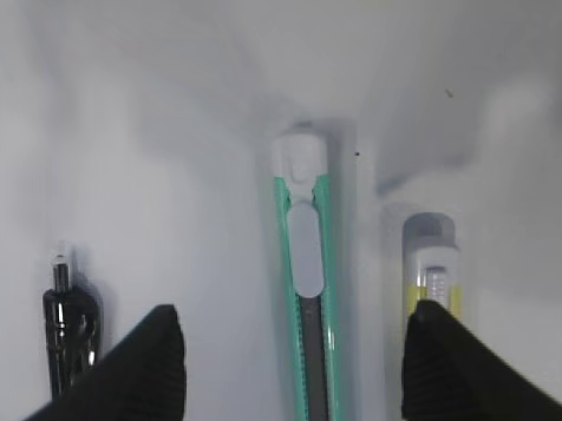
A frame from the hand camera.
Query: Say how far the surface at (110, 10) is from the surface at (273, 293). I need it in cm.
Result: 9.5
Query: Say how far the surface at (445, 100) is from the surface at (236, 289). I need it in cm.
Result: 8.4
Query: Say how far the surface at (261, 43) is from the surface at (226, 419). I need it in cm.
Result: 12.1
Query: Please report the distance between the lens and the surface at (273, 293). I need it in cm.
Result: 18.1
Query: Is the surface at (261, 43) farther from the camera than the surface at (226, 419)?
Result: no
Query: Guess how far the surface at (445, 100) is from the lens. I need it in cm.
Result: 16.1
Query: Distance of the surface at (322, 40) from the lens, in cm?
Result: 16.0
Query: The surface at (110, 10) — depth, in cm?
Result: 16.2
